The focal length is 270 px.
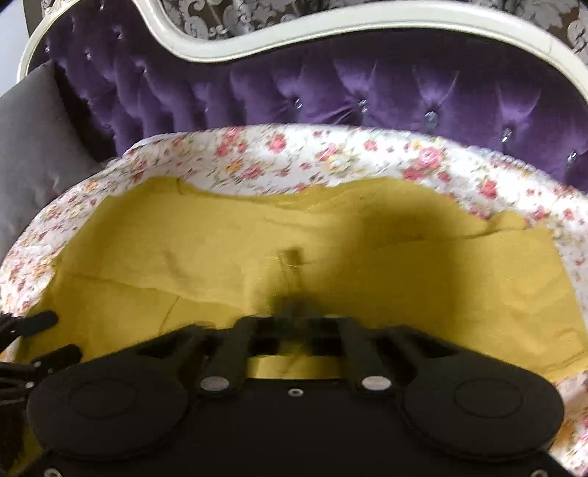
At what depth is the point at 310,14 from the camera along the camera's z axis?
287mm

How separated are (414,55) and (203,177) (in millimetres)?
280

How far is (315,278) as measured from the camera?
0.171m

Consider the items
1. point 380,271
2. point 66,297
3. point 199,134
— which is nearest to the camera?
point 380,271

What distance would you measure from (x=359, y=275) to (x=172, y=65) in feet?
1.643

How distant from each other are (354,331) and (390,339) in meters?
0.013

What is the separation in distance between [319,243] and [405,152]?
142mm

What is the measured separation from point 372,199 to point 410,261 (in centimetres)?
6.3

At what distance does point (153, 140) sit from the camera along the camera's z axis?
0.436 metres

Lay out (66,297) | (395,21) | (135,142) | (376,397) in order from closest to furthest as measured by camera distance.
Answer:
(376,397), (66,297), (395,21), (135,142)

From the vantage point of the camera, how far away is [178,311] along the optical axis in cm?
17.1

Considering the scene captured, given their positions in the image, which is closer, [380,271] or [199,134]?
[380,271]

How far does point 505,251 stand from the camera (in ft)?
0.502

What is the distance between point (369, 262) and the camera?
0.173 m

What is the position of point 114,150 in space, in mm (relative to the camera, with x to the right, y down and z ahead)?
(-434, -216, 522)

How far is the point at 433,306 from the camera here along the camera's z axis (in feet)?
0.474

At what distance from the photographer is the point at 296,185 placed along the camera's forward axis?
263 millimetres

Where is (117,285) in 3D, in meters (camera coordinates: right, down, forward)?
(-0.152, 0.038, 0.194)

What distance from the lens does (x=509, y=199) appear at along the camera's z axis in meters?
0.207

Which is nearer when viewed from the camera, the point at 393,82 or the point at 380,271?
the point at 380,271

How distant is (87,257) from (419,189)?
1.065 feet

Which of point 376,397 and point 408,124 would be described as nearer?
point 376,397

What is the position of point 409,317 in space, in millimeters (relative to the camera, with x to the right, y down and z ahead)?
(64, 44, 142)
